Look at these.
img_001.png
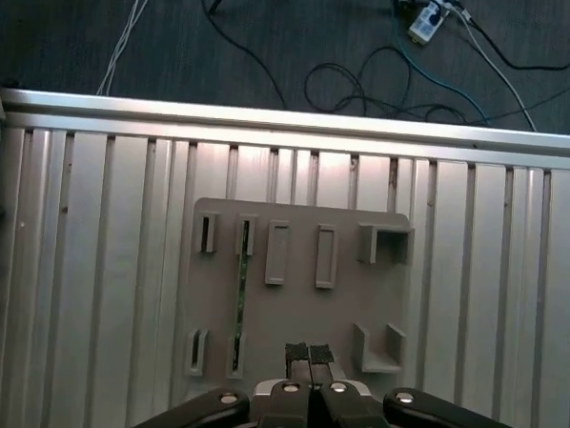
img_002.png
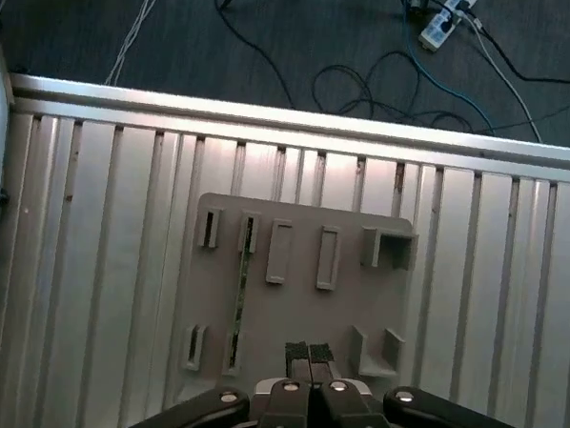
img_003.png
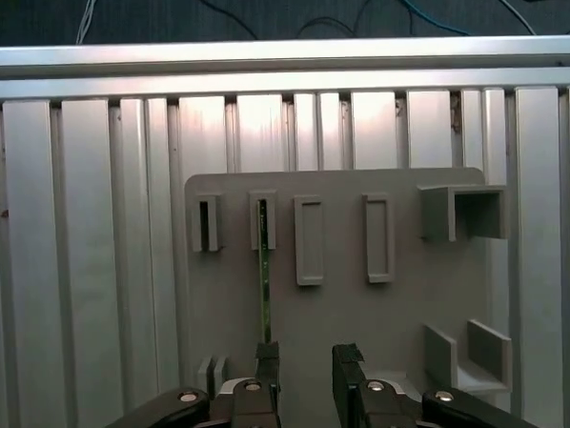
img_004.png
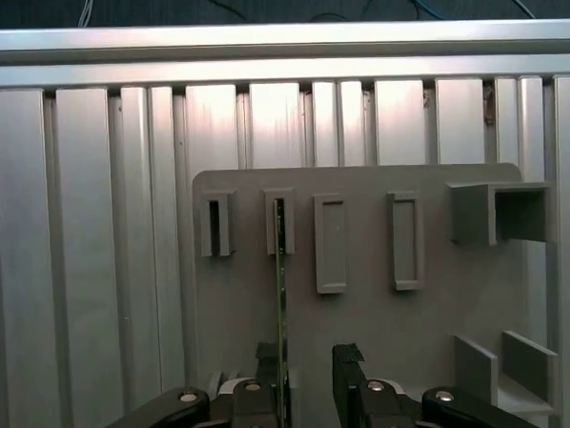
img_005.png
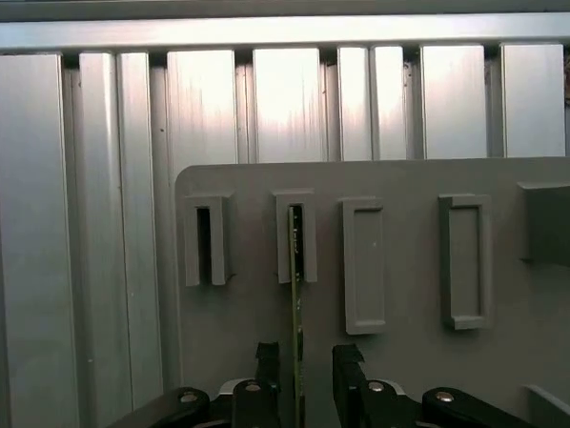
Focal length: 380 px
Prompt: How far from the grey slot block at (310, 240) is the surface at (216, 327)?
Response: 2.4 inches.

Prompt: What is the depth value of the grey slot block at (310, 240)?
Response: 5.8 inches.

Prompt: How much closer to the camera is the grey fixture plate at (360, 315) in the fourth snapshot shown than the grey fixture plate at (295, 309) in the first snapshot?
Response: 4.9 inches.

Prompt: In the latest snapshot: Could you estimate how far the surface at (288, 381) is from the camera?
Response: 6.5 inches.

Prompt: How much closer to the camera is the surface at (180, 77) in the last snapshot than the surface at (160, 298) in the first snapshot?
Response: 7.3 inches.

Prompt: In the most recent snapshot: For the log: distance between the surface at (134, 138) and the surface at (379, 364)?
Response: 6.1 inches.

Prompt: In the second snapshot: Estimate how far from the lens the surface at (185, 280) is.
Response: 14.3 inches.

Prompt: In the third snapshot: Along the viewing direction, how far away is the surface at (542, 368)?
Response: 10.8 inches.

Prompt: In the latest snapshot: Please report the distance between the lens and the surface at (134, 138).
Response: 6.9 inches.

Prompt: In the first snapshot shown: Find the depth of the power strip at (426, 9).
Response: 47.9 inches.

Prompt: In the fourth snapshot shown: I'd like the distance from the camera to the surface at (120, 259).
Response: 9.3 inches.

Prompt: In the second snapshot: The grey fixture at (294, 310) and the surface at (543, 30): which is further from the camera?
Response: The surface at (543, 30).

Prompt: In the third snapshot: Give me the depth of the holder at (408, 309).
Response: 10.3 inches.

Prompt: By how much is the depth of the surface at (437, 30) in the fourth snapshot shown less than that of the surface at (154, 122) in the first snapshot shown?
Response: 5.2 inches.

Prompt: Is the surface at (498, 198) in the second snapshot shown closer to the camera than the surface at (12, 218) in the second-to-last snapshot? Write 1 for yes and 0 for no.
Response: 0

